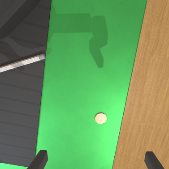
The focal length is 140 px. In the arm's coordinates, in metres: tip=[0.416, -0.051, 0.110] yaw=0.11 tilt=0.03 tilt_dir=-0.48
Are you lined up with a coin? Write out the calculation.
Coin: pixel (101, 118)
Spot straight below the gripper: (94, 113)
Gap right in the image: about 0.011 m
Gap up in the image: about -0.009 m
Image right, in the arm's axes = (cos(yaw), sin(yaw)) = (cos(0.11), sin(0.11)) = (0.994, 0.110)
Image up, in the arm's axes = (-sin(yaw), cos(yaw)) = (-0.110, 0.994)
Move = gap right * image right + gap up * image up = 0.011 * (0.994, 0.110) + (-0.009) * (-0.110, 0.994) = (0.012, -0.008) m
Target = tip + move = (0.416, -0.051) + (0.012, -0.008) = (0.428, -0.059) m
Distance to move = sqrt(0.012^2 + (-0.008)^2) = 0.014 m
Lined up (within 0.02 m)? 0.014 < 0.02, so yes
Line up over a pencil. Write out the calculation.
Pencil: pixel (20, 63)
Spot straight below the gripper: (94, 113)
Gap right in the image: about -0.112 m
Gap up in the image: about 0.088 m
Image right, in the arm's axes = (cos(yaw), sin(yaw)) = (cos(0.11), sin(0.11)) = (0.994, 0.110)
Image up, in the arm's axes = (-sin(yaw), cos(yaw)) = (-0.110, 0.994)
Move = gap right * image right + gap up * image up = -0.112 * (0.994, 0.110) + 0.088 * (-0.110, 0.994) = (-0.121, 0.075) m
Target = tip + move = (0.416, -0.051) + (-0.121, 0.075) = (0.295, 0.024) m
Distance to move = sqrt((-0.121)^2 + 0.075^2) = 0.142 m
Lined up already (within 0.02 m)? 0.142 >= 0.02, so no
